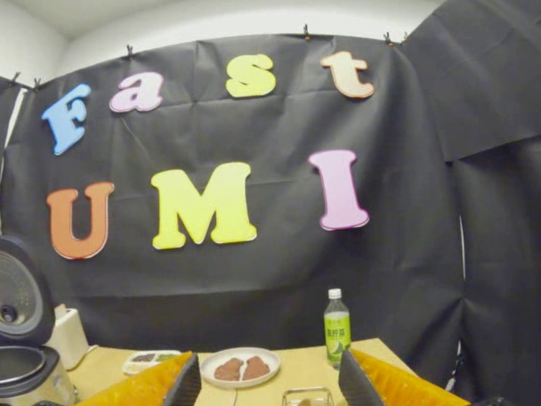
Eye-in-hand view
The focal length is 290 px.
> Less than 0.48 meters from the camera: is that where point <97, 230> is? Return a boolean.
False
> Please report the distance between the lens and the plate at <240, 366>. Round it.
0.62 meters
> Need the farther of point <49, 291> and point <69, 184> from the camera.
Point <69, 184>
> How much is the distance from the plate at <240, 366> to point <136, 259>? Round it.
0.55 meters
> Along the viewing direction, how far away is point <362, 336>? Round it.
0.85 meters
